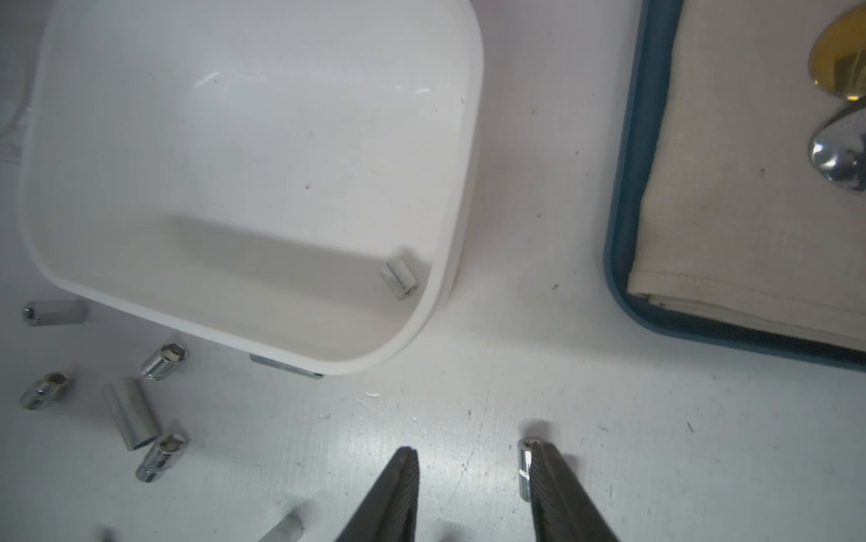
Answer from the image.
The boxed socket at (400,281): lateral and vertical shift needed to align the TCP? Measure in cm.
left by 3.2 cm, up by 0.8 cm

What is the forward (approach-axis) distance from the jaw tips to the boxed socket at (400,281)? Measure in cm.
9.6 cm

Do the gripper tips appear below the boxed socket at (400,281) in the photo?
yes

